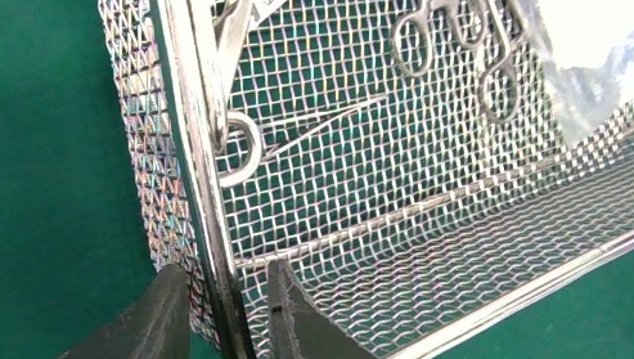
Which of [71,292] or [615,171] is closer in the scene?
[71,292]

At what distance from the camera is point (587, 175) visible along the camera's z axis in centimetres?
31.5

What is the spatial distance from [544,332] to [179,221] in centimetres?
25.3

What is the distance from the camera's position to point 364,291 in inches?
8.21

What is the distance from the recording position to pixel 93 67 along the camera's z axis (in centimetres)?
16.6

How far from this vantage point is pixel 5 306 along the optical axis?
0.491ft

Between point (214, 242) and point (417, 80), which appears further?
point (417, 80)

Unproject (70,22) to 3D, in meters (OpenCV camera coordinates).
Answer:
(-0.074, -0.047, 0.161)

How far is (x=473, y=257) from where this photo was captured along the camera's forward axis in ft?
0.767

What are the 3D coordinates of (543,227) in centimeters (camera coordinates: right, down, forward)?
(9.9, 2.1, 25.9)

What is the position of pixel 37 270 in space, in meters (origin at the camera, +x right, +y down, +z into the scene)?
(-0.083, 0.027, 0.156)

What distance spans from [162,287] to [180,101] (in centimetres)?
4.0

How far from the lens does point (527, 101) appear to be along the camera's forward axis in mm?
295

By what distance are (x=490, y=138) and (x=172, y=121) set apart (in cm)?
19.6

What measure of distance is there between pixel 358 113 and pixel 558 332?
0.193 m

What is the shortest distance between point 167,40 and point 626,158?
299 millimetres

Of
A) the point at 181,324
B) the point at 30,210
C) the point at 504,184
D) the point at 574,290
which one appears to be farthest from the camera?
the point at 574,290

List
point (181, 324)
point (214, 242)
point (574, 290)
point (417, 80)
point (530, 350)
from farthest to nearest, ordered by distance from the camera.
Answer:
point (574, 290) → point (530, 350) → point (417, 80) → point (214, 242) → point (181, 324)

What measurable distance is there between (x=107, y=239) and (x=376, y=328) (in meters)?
0.092

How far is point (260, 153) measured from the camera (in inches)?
7.95

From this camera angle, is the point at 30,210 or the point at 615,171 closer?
the point at 30,210

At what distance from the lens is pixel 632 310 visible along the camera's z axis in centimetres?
38.3

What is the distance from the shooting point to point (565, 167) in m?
0.310
